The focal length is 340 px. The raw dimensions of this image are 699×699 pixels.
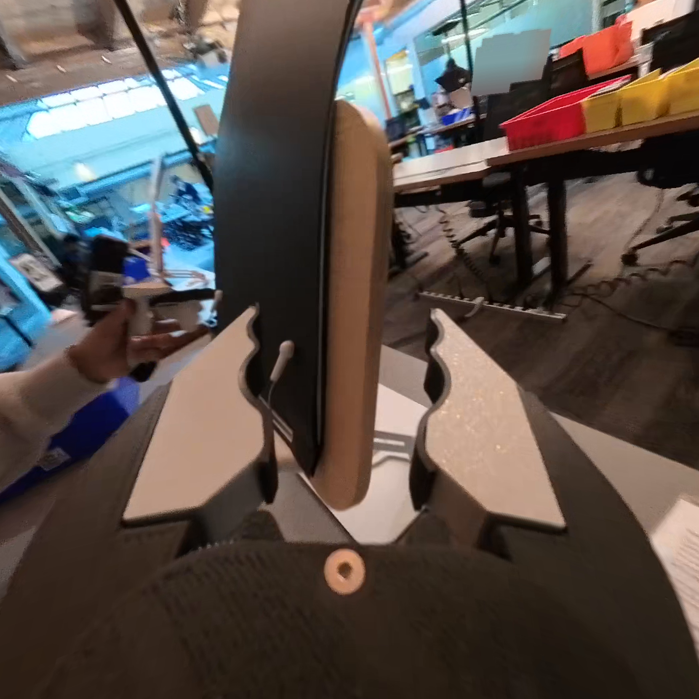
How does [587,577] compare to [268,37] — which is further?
[268,37]

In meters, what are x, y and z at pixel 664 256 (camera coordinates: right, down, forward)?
(1.606, -0.480, 1.717)

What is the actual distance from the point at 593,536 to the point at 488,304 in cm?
193.8

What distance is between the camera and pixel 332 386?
0.195 m

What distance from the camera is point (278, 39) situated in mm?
224

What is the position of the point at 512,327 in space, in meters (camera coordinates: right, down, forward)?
(0.797, -0.114, 1.659)

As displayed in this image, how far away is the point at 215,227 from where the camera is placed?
0.392 m

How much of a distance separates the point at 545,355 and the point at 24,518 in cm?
162.7

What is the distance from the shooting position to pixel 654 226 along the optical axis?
78.79 inches

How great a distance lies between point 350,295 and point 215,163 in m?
0.318

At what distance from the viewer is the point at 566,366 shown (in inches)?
52.96

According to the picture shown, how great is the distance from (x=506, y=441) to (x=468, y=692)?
0.045 metres

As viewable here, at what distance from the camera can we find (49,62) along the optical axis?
4489mm

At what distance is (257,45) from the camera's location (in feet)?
0.854

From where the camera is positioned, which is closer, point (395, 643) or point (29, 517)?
point (395, 643)

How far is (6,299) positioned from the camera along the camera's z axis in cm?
145.8

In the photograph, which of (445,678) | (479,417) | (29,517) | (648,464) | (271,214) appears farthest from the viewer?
(29,517)

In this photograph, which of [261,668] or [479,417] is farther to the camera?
[479,417]

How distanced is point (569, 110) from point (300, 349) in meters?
1.422

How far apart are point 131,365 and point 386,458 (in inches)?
13.16

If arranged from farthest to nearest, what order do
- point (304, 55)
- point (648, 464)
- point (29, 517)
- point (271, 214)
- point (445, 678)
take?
point (29, 517)
point (648, 464)
point (271, 214)
point (304, 55)
point (445, 678)

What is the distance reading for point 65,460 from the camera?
60.3 cm

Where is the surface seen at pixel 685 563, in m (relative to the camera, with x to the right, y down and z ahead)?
(0.231, 0.146, 0.241)
